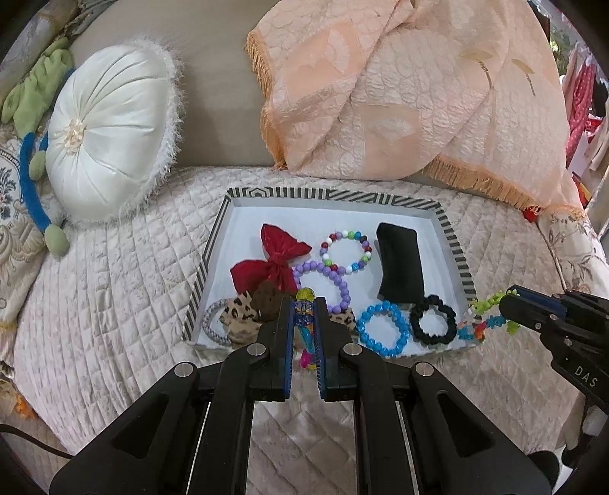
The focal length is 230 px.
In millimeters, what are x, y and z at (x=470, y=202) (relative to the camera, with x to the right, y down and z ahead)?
(346, -96, 385)

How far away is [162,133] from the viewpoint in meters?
0.30

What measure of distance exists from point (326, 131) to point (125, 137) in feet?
1.08

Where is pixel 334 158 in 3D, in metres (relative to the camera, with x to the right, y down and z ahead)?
(0.058, -0.160, 0.390)

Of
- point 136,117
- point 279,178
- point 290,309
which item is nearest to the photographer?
point 290,309

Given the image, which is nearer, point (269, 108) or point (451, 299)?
point (451, 299)

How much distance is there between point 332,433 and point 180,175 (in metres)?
0.51

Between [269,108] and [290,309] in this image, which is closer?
[290,309]

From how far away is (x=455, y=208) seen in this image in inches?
14.61

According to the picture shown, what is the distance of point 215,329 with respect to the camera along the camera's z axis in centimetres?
23.6

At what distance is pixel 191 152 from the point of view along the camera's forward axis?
443 millimetres

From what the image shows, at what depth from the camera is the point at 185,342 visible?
0.648 feet

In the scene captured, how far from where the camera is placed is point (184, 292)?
271mm

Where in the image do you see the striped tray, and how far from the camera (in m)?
(453, 244), 0.283 m

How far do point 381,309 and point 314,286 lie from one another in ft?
0.27

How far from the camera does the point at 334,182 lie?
1.327 ft

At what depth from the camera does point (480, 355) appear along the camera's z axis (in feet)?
0.69

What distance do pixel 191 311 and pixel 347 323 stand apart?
166 millimetres
